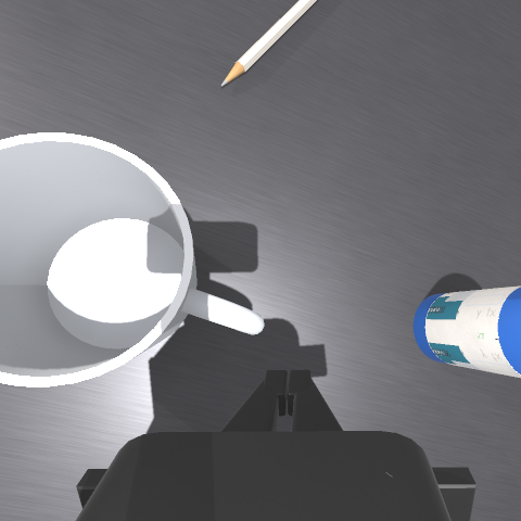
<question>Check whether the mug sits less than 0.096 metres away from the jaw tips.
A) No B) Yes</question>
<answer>A</answer>
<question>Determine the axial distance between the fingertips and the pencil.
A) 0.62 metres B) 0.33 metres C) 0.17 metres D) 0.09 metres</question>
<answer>C</answer>
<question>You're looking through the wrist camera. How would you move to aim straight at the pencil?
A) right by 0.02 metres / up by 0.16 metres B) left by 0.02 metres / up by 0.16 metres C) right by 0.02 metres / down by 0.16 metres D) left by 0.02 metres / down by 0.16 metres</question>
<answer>B</answer>
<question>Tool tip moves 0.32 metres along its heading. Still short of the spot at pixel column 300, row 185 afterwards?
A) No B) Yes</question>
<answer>A</answer>
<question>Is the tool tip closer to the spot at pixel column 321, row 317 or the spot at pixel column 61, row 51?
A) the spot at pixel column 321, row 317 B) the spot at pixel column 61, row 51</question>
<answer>A</answer>
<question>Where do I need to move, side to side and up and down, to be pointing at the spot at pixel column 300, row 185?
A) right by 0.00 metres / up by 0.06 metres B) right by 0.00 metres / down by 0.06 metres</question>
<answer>A</answer>
